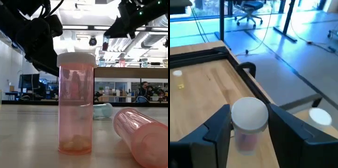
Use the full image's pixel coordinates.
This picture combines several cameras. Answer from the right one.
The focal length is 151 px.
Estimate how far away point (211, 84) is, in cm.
53.3
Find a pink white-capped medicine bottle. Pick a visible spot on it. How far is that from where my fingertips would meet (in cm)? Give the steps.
Where the fingertips would meet: pixel (251, 110), depth ≈ 10.9 cm
Pink white-capped medicine bottle: pixel (247, 122), depth ≈ 9.6 cm
Ahead = object depth - fingertip depth = 9.6 - 10.9 = -1.3 cm
Right of the fingertips ≈ -0.3 cm
Down from the fingertips ≈ 0.6 cm
Total distance = √(ahead² + right² + down²) = √((-1.3)² + (-0.3)² + 0.6²) = 1.5 cm
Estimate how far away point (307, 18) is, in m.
4.118
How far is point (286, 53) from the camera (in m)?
2.563
